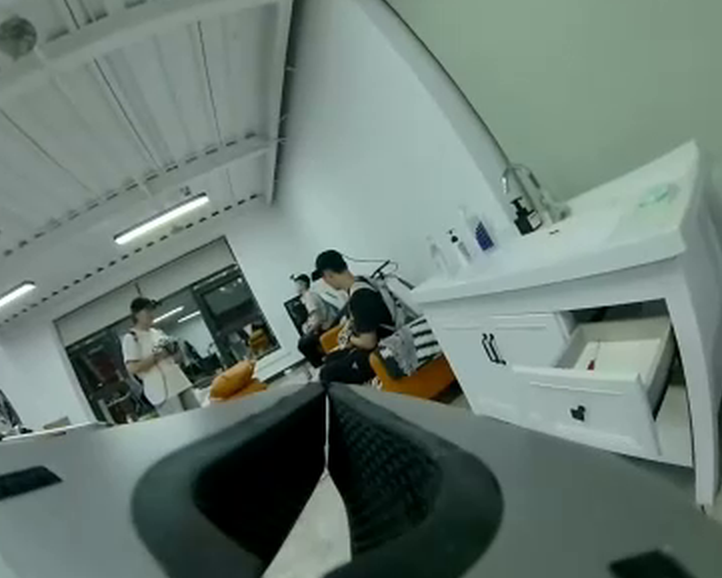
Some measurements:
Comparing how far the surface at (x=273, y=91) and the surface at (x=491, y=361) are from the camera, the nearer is the surface at (x=491, y=361).
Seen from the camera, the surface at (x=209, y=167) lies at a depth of 272 cm.
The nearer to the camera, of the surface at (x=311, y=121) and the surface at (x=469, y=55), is the surface at (x=469, y=55).
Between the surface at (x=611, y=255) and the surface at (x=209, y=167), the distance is 325 cm.
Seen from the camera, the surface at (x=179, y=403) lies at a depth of 210 cm.
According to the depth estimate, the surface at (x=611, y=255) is 47 cm from the camera.
